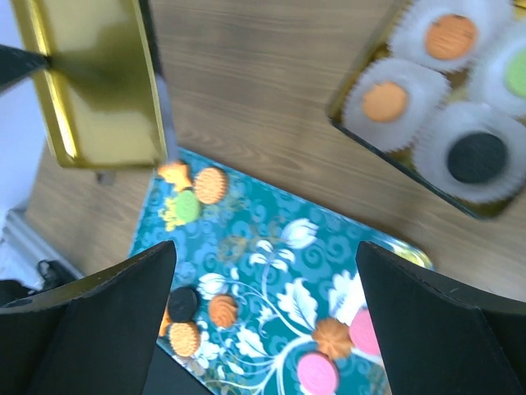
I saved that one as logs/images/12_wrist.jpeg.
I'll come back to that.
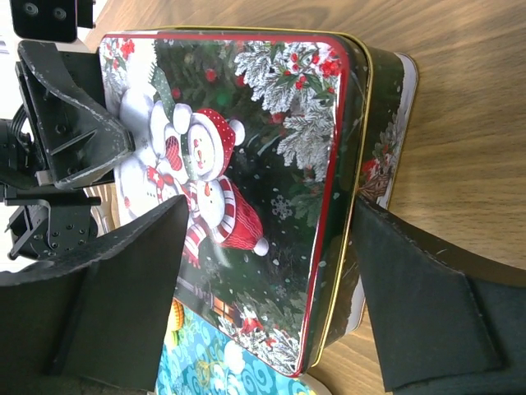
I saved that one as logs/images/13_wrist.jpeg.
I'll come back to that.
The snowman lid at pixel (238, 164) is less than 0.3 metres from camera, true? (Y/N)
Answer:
Y.
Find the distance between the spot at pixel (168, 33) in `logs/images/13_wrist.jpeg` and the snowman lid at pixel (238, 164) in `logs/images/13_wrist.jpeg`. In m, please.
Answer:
0.086 metres.
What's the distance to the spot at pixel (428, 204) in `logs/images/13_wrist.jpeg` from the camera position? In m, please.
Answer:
0.159 metres.
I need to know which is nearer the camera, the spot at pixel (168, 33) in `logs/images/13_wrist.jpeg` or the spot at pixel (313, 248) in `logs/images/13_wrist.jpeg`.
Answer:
The spot at pixel (313, 248) in `logs/images/13_wrist.jpeg`.
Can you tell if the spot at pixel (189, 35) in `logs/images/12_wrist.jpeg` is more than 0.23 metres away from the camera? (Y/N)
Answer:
Y.
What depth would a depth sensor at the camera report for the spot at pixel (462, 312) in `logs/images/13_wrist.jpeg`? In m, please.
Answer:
0.066 metres.
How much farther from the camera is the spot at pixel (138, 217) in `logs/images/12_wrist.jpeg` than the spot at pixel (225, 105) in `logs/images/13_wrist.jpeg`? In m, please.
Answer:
0.356 metres.
